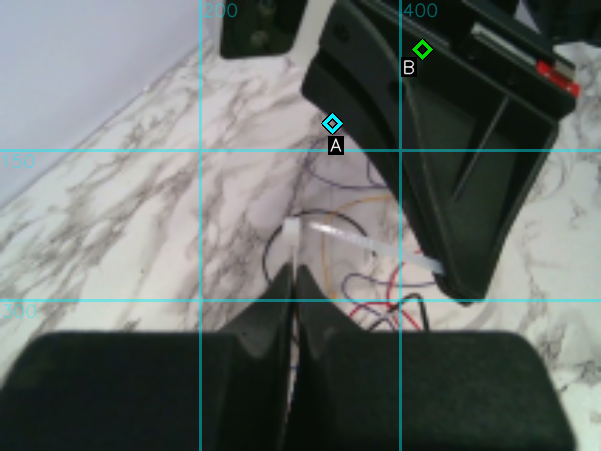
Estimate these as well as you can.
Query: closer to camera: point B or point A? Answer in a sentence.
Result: Comparing point B with point A, the nearer to the camera is point B.
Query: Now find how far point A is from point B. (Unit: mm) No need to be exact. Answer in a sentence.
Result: In the real scene, point B and point A are separated by 340 mm, point to point.
